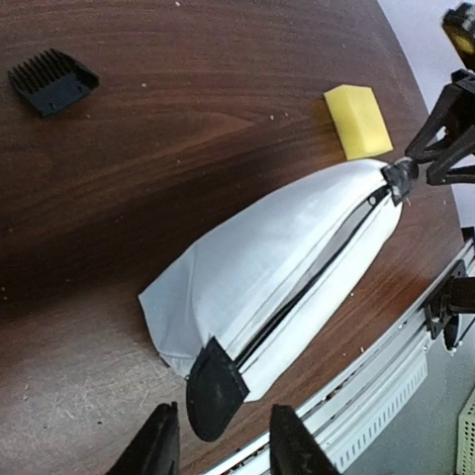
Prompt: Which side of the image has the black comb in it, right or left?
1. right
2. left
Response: 2

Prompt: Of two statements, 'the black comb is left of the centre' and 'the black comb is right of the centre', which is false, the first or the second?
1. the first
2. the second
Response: 2

